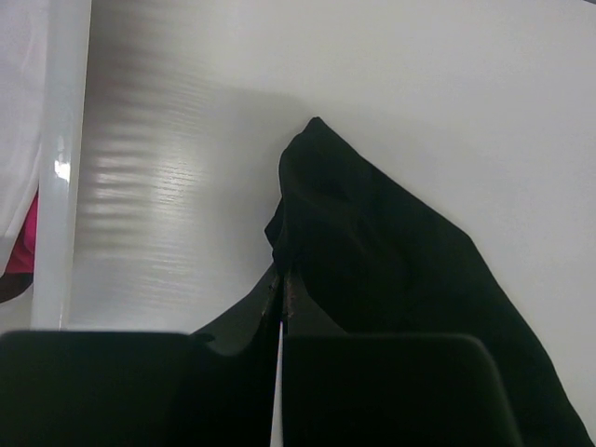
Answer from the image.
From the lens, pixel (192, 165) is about 25.1 centimeters away.
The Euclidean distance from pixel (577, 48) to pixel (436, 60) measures 13.1 centimeters.
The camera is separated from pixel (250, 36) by 24.5 centimeters.
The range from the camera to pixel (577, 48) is 30.0 centimeters.
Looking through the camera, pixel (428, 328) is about 30.8 centimeters away.
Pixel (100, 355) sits 3.3 centimeters from the camera.
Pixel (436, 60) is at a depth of 27.6 centimeters.
